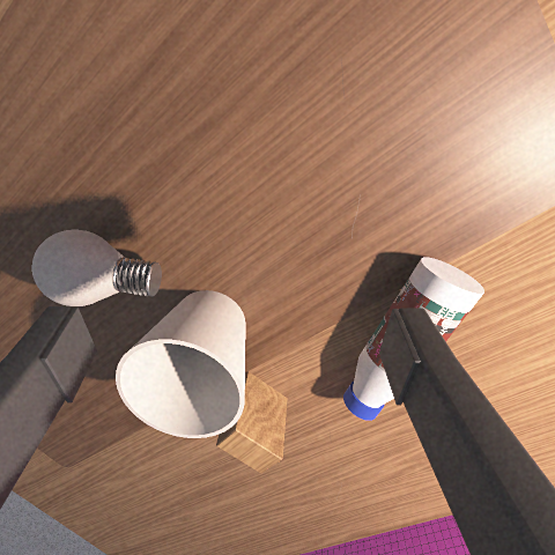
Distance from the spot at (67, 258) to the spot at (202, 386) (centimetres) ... 14
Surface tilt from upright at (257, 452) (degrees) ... 89
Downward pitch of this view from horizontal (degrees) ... 62
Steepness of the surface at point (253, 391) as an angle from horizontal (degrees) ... 90
